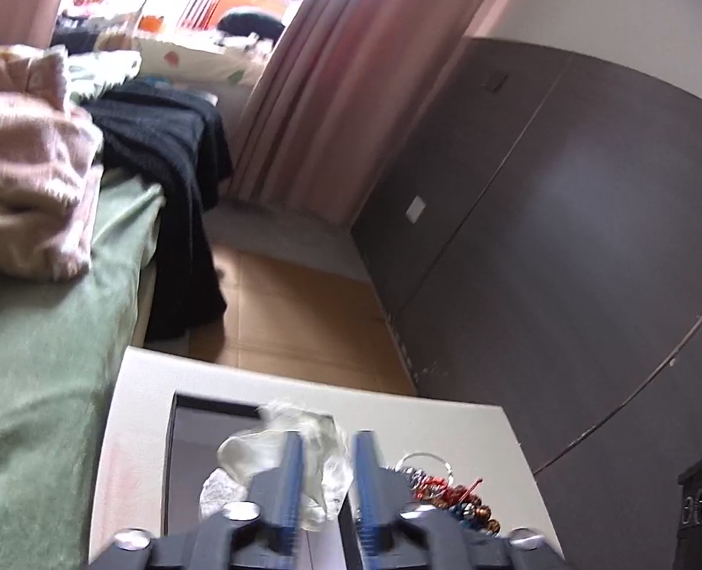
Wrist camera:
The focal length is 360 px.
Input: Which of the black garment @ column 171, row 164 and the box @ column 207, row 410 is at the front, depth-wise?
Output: box
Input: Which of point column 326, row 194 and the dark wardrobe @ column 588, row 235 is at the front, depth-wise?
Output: dark wardrobe @ column 588, row 235
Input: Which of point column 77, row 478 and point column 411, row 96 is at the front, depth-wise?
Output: point column 77, row 478
